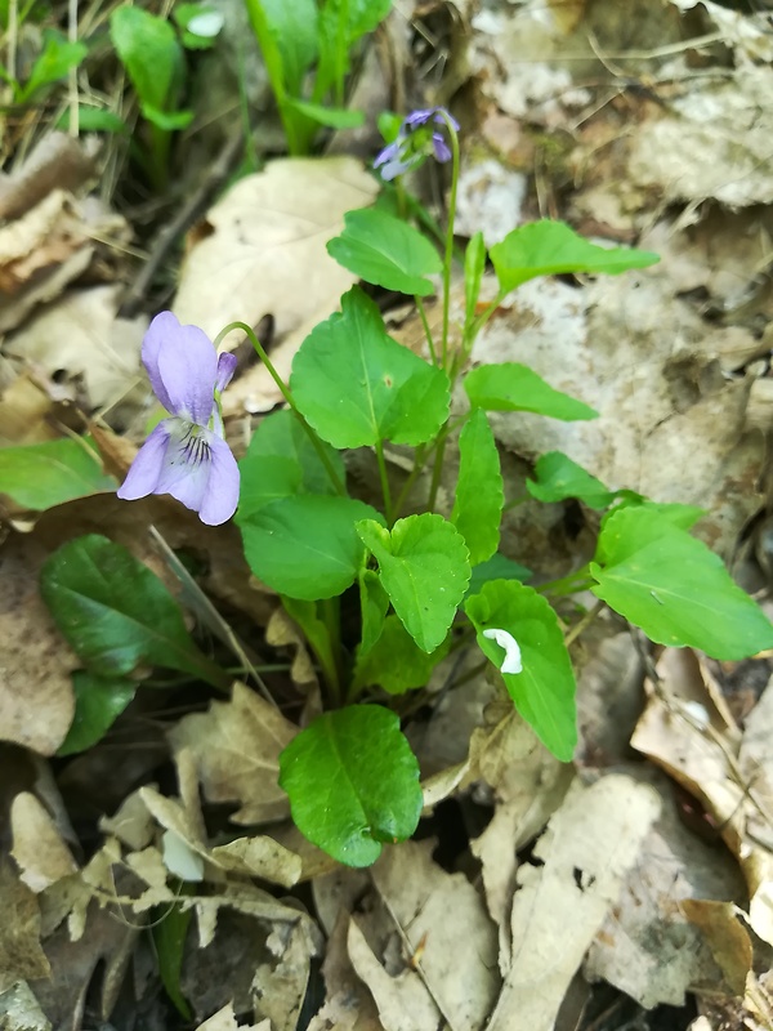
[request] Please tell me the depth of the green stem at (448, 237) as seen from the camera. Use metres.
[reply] 0.117 m
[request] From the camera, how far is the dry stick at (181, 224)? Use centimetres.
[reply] 15.8 cm
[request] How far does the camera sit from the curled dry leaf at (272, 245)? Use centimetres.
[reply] 14.7 cm
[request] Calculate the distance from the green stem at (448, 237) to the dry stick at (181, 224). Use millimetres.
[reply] 55 mm
